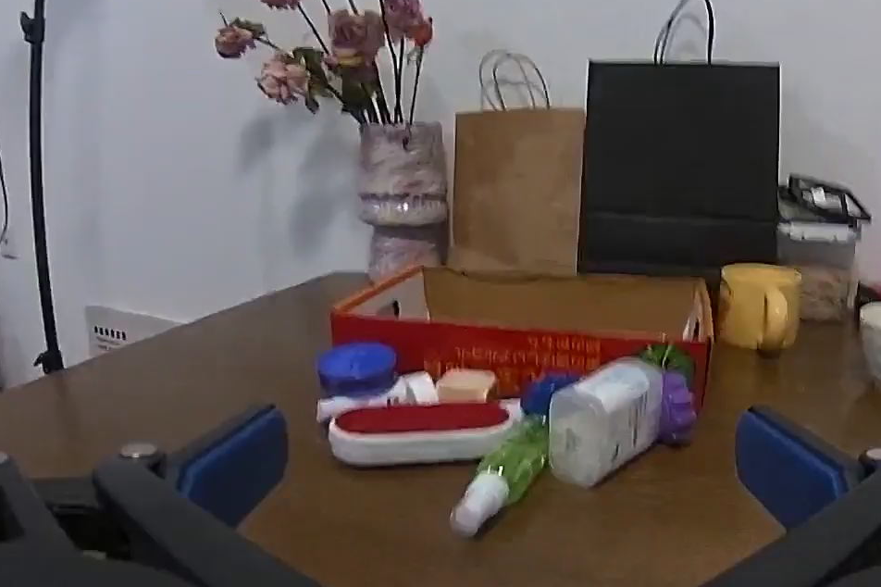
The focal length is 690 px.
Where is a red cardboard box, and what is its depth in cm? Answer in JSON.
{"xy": [448, 333], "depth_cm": 56.7}
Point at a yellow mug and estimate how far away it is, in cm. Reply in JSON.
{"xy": [756, 296], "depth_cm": 70.7}
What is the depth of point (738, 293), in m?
0.722
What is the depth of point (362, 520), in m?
0.383
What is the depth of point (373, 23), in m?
0.861
